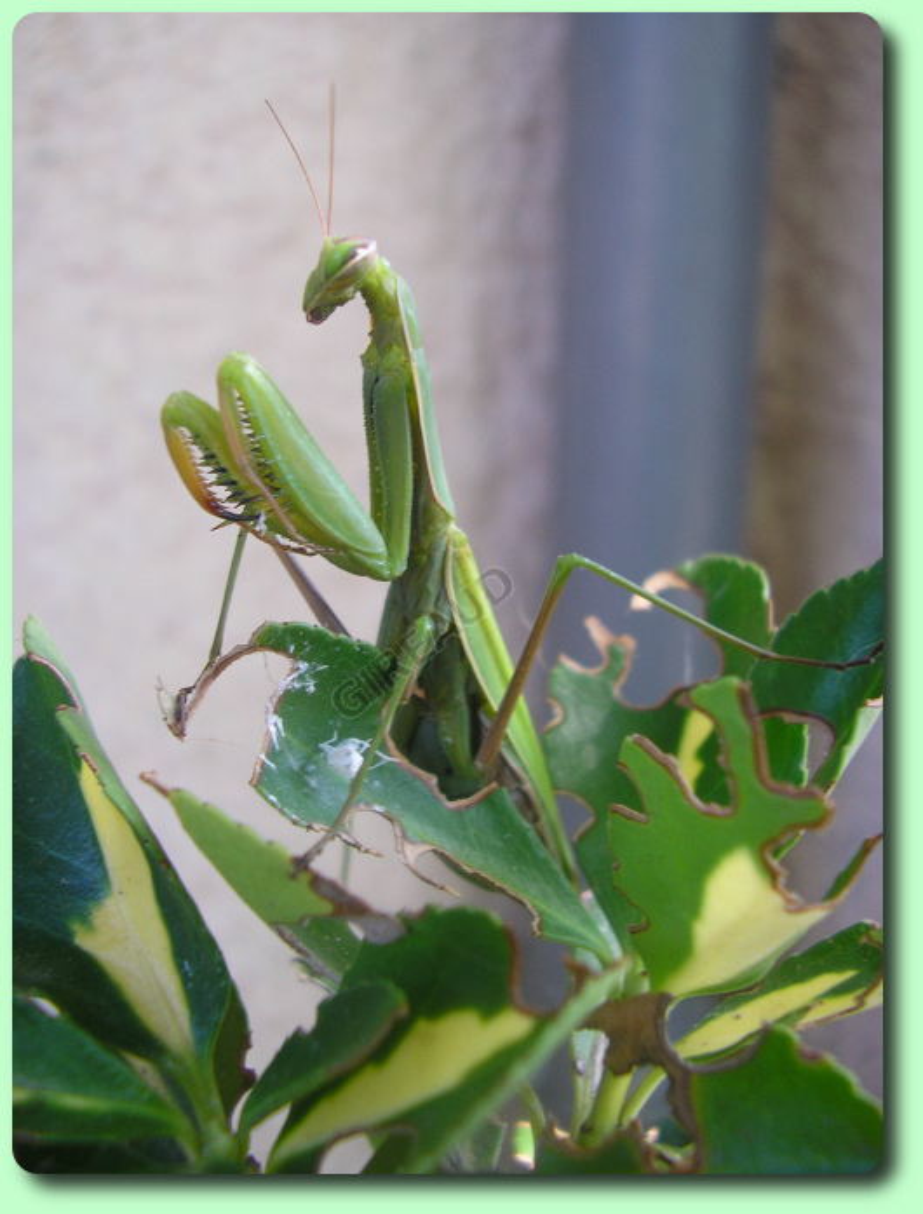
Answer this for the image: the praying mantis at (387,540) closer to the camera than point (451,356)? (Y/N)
Y
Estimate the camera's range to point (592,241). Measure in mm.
184 mm
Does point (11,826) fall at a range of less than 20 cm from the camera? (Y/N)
Y
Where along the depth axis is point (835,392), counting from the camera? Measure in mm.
164 mm
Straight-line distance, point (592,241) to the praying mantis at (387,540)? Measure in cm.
5.9 cm
